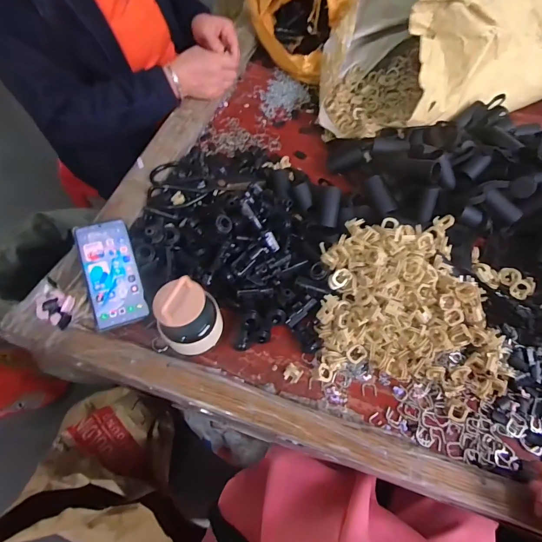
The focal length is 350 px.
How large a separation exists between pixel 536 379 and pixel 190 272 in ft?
1.611

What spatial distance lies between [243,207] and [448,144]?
349 millimetres

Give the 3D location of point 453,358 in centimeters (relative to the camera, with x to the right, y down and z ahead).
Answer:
(24.8, 11.9, 47.4)

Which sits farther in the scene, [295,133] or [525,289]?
[295,133]

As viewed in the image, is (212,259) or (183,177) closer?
(212,259)

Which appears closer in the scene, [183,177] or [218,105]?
[183,177]

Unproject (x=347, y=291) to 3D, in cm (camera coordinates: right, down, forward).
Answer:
(10.7, 2.9, 49.0)

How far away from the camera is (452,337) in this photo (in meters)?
0.458

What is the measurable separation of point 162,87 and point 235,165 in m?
0.198

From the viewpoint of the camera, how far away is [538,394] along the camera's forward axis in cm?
44.5

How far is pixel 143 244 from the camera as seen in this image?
523 mm

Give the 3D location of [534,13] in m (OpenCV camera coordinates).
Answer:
(0.526, -0.515, 0.695)

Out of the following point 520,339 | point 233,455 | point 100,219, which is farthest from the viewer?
point 233,455

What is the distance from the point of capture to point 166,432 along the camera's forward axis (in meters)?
0.912

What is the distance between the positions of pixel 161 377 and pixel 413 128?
0.557m

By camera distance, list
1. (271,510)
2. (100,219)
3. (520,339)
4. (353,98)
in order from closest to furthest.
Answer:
(271,510) → (520,339) → (100,219) → (353,98)

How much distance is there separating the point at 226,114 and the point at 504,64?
1.752 feet

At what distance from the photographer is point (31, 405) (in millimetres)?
991

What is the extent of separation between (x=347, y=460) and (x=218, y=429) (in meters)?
0.698

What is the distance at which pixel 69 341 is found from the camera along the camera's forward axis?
490 millimetres

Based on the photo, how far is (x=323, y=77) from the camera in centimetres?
67.6

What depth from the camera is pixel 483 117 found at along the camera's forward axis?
0.609 meters

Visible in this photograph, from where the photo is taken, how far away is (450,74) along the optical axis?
0.591 metres
